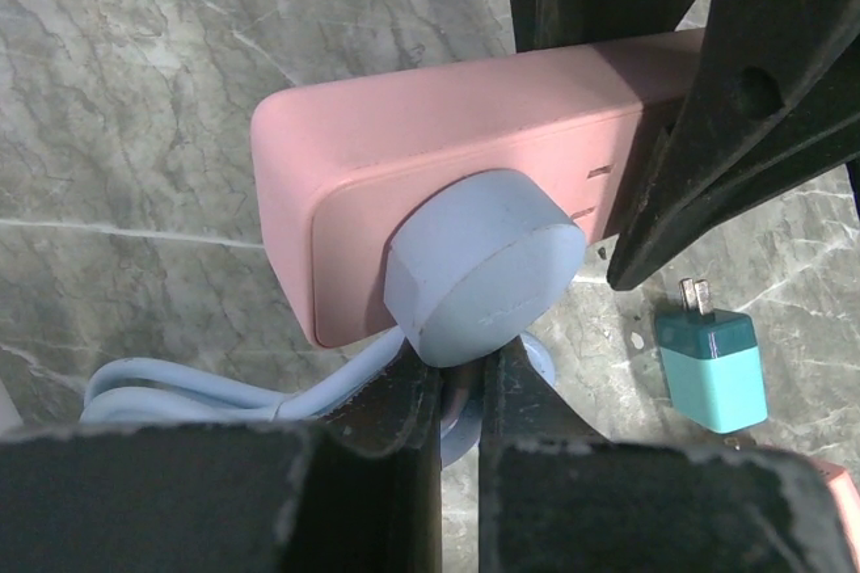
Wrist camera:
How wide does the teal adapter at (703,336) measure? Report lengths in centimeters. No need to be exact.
Around 4 cm
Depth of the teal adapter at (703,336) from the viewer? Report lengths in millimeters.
Around 225 mm
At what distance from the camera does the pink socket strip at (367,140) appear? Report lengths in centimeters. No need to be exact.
Around 9 cm
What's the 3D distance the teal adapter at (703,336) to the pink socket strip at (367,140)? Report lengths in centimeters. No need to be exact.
Around 18 cm
